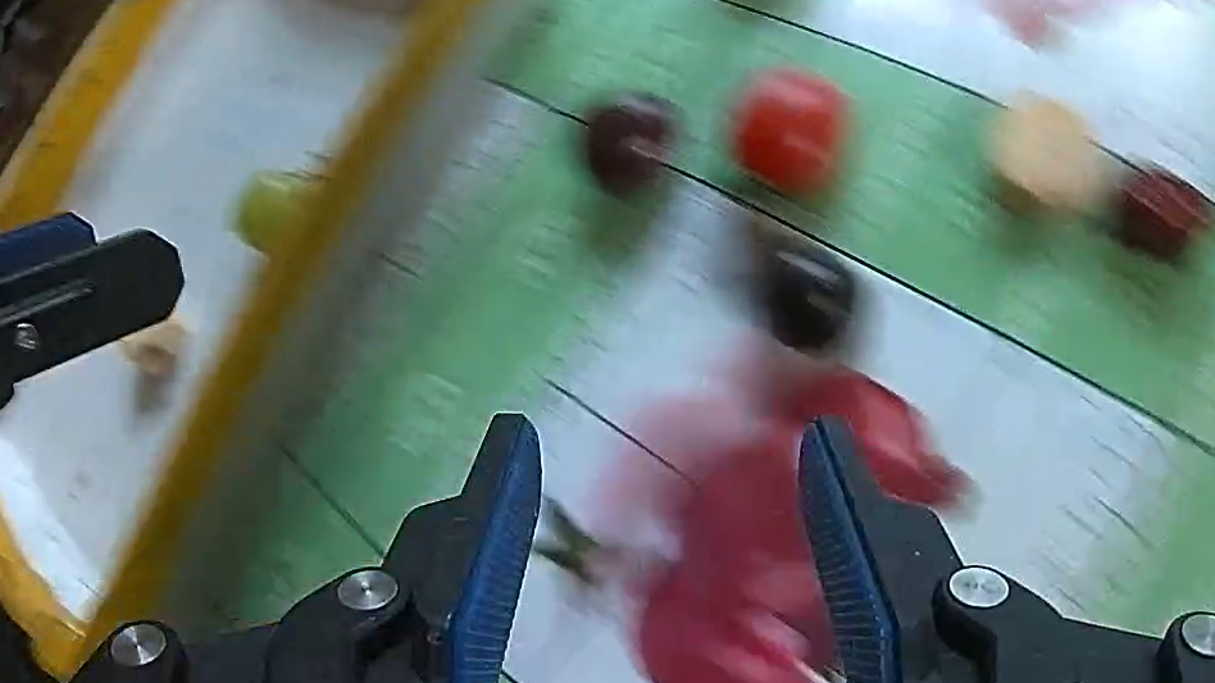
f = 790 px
Question: Given that the red tomato at (788, 128) won't move, must the grape go left or right to reach it?
Answer: Right

Question: If the dark round fruit at (632, 141) stays put, which way does the grape go to reach it, right or left?
Answer: Right

Question: Which direction, right or left, gets the tray at (395, 83) over to the red tomato at (788, 128)?
Answer: Right

Question: Which direction on screen, down or up, brings the tray at (395, 83) to the grape?
Answer: Down

Question: Would you say the dark round fruit at (632, 141) is wider than 0.011 meters?
Answer: Yep

